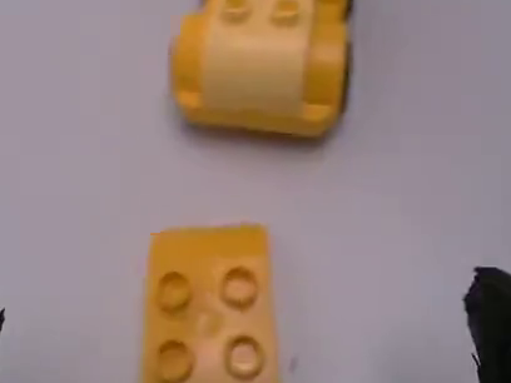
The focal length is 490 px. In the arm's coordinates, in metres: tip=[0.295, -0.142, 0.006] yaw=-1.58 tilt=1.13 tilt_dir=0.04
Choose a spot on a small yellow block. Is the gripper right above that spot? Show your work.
Small yellow block: pixel (209, 322)
Going straight down, the gripper lands at: (246, 334)
Gap right in the picture ~ -0.009 m
Gap up in the picture ~ 0.003 m
Picture right, in the arm's axes = (cos(yaw), sin(yaw)) = (cos(-1.58), sin(-1.58)) = (-0.009, -1.000)
Picture up, in the arm's axes = (-sin(yaw), cos(yaw)) = (1.000, -0.009)
Move = gap right * picture right + gap up * picture up = -0.009 * (-0.009, -1.000) + 0.003 * (1.000, -0.009) = (0.003, 0.009) m
Target = tip + move = (0.295, -0.142) + (0.003, 0.009) = (0.298, -0.133) m
Distance to move = sqrt(0.003**2 + 0.009**2) = 0.009 m
Lined up (within 0.02 m)? 0.009 < 0.02, so yes
